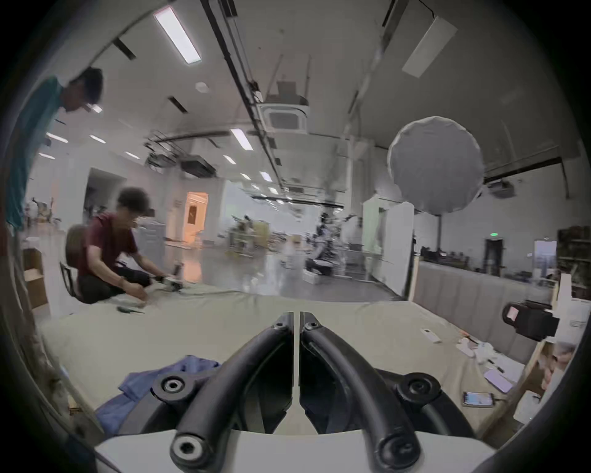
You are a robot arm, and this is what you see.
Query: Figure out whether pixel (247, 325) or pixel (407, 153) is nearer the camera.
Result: Pixel (247, 325).
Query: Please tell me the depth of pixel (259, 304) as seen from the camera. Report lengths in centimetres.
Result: About 104.1 cm.
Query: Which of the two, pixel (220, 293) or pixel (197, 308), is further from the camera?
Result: Pixel (220, 293).
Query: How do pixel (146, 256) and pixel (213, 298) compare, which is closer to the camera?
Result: Pixel (213, 298).
